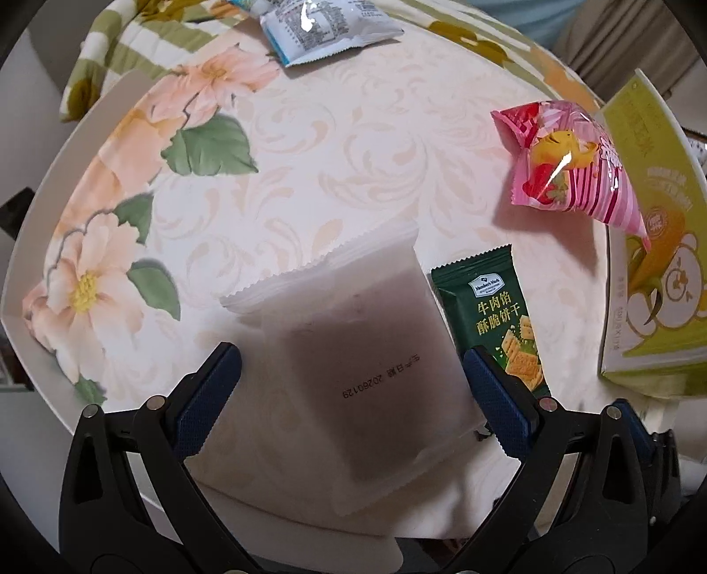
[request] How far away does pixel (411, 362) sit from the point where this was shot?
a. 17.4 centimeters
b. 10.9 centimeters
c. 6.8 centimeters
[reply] b.
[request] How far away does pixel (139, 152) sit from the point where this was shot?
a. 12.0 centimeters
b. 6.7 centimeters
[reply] a.
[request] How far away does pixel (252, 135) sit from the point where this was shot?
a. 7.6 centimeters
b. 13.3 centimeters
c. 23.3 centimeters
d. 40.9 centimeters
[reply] b.
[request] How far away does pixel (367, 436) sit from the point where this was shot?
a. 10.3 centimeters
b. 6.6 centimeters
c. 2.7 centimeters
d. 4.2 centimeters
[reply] a.
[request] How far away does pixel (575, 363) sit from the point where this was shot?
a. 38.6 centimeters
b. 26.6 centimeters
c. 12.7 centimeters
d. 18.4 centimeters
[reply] c.
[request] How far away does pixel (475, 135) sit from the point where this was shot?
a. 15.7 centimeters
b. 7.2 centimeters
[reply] a.
